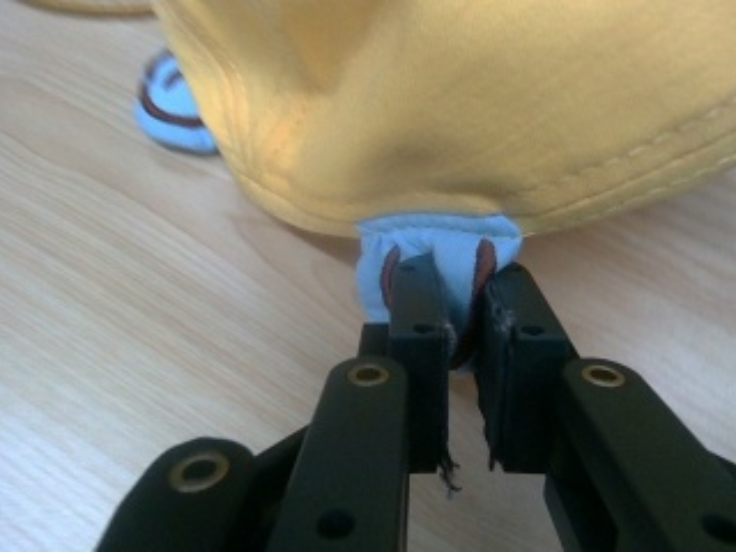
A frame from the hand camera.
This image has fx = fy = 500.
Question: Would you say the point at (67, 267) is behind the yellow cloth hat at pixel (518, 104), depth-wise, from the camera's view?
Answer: yes

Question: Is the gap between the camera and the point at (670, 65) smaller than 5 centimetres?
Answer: no

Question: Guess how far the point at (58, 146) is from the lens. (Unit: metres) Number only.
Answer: 0.180

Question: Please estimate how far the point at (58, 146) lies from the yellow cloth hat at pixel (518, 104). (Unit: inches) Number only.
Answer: 6.3

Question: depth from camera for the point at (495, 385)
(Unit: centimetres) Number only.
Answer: 8.0

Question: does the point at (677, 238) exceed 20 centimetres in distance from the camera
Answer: no

